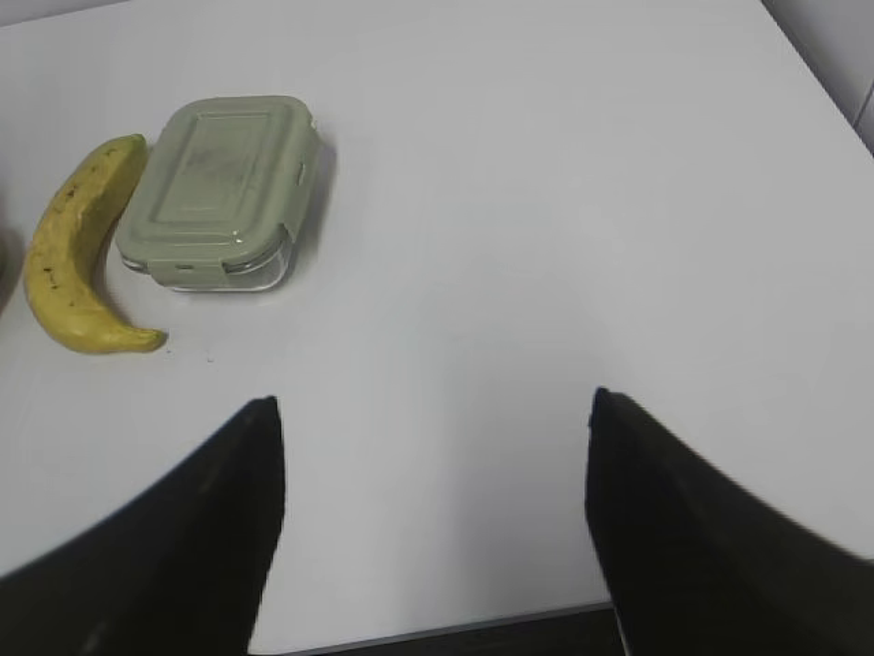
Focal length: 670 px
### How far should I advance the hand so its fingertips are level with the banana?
35.0 cm

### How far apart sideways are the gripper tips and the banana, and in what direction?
left: 22.8 cm

